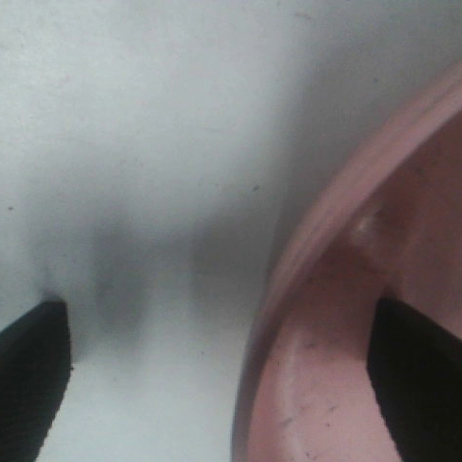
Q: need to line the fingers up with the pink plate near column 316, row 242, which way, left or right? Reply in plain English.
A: The pink plate near column 316, row 242 lies to the gripper's right.
